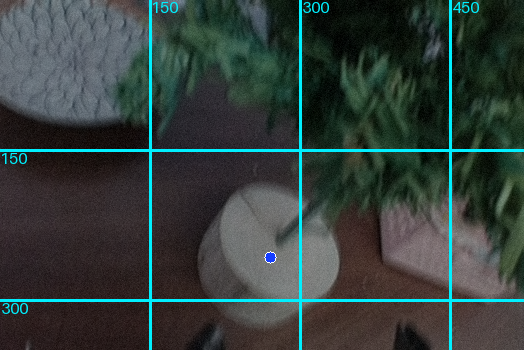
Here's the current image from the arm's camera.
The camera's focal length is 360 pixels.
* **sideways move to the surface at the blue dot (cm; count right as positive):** -2.6
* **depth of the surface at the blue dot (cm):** 23.1
